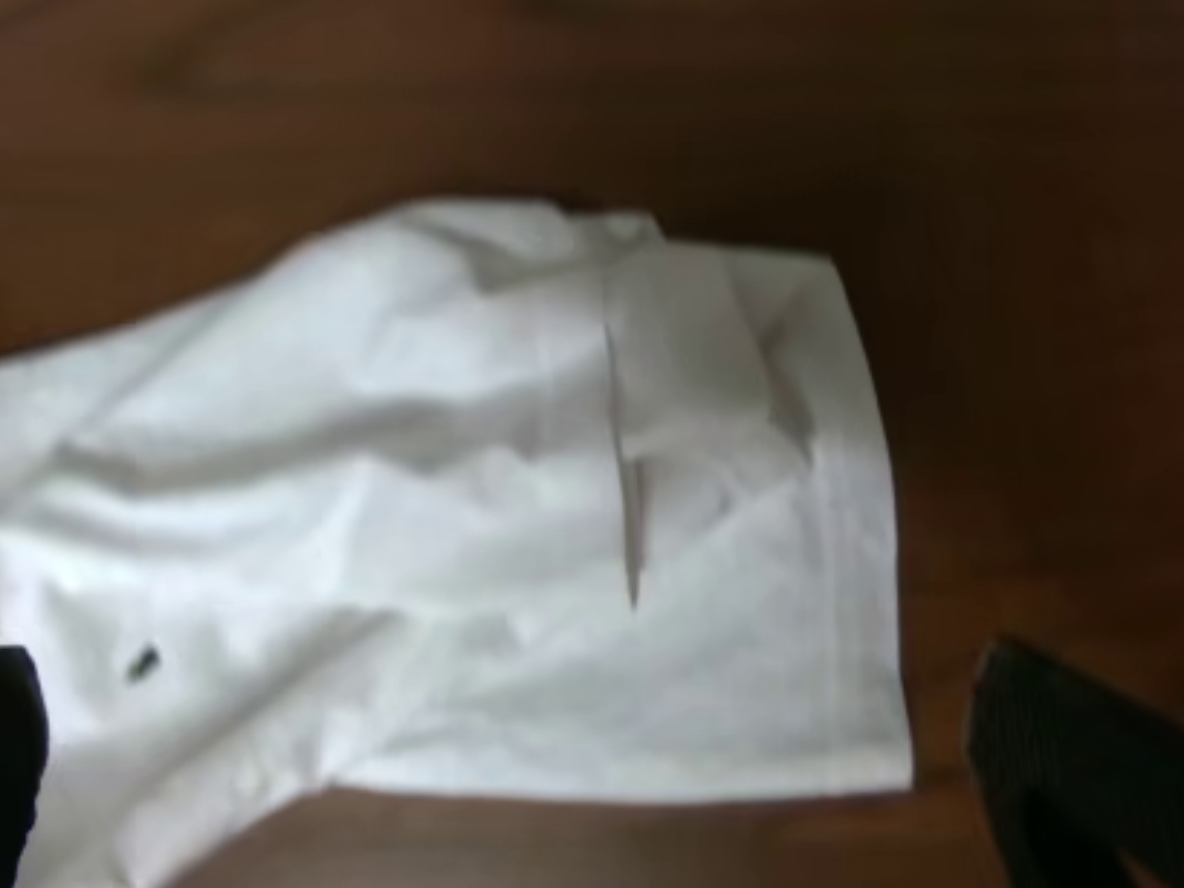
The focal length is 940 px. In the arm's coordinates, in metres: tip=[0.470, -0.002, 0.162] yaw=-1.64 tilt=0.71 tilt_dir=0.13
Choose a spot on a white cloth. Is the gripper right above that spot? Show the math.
White cloth: pixel (337, 484)
Spot straight below the gripper: (600, 668)
Offset right in the image ≈ -0.066 m
Offset up in the image ≈ 0.046 m
Image right, in the arm's axes = (cos(yaw), sin(yaw)) = (cos(-1.64), sin(-1.64)) = (-0.069, -0.998)
Image up, in the arm's axes = (-sin(yaw), cos(yaw)) = (0.998, -0.069)
Move = offset right · image right + offset up · image up = -0.066 · (-0.069, -0.998) + 0.046 · (0.998, -0.069) = (0.050, 0.063) m
New position = tip + move = (0.470, -0.002) + (0.050, 0.063) = (0.520, 0.061) m
Length of the move = √(0.050² + 0.063²) = 0.080 m
Lined up (within 0.02 m)? 0.080 ≥ 0.02, so no
